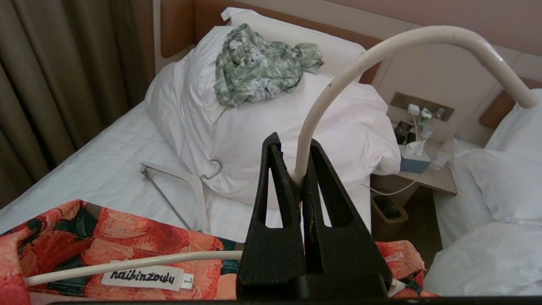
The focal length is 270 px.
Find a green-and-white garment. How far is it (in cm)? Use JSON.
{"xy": [258, 68], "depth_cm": 97.2}
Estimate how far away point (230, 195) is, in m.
1.003
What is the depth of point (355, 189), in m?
1.182
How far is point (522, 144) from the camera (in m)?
1.391
